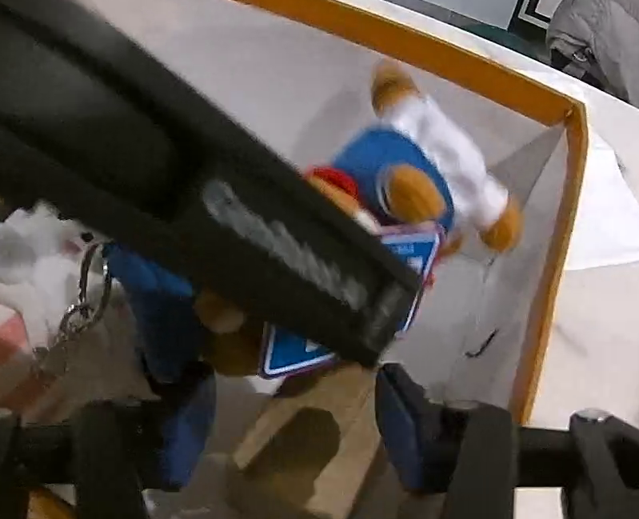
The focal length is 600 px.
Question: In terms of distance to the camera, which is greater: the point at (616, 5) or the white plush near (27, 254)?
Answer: The point at (616, 5) is further.

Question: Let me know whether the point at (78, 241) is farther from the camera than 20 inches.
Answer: Nope.

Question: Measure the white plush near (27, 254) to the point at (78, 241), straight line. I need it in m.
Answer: 0.020 metres or so.

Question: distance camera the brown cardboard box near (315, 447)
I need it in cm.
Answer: Roughly 18.2 centimetres.

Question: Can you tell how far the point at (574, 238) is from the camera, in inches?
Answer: Looks like 13.2 inches.

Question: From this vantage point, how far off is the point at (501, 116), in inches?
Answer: Close to 9.4 inches.

